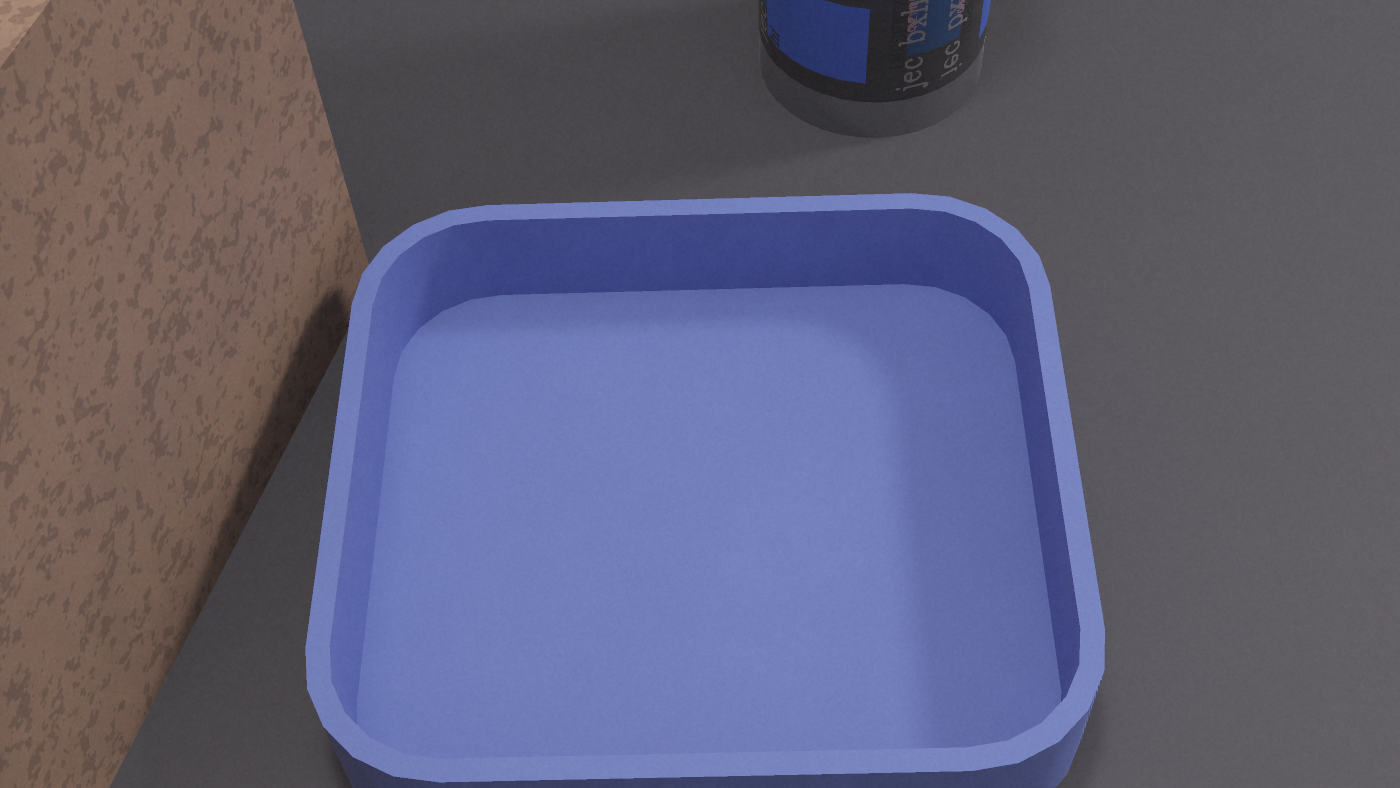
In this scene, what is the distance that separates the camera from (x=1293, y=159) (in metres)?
0.523

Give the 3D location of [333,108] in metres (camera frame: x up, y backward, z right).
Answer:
(0.088, -0.549, -0.114)

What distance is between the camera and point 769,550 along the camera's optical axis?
1.470ft

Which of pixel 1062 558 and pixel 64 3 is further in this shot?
pixel 1062 558

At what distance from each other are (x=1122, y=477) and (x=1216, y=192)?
106mm

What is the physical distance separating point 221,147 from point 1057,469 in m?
0.209

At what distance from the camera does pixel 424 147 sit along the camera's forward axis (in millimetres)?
538

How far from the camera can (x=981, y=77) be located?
21.55 inches

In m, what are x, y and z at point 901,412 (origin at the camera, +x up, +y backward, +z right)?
(-0.005, -0.471, 0.054)

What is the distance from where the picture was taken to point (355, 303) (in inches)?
18.04

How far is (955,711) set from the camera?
421 mm

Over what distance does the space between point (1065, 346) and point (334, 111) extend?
0.234 metres

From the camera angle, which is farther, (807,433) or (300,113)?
(807,433)

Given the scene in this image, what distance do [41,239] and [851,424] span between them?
21.4 centimetres

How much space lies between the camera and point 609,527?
1.488 feet

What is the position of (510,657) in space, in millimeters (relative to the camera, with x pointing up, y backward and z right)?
(-64, -433, -46)

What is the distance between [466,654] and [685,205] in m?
0.132

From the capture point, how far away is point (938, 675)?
0.426 metres

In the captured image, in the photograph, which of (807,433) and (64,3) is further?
(807,433)

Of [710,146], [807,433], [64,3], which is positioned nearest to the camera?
[64,3]

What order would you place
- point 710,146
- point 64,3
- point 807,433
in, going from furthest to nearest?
point 710,146 → point 807,433 → point 64,3

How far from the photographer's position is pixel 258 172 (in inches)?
16.71

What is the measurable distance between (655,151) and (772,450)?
4.56 inches
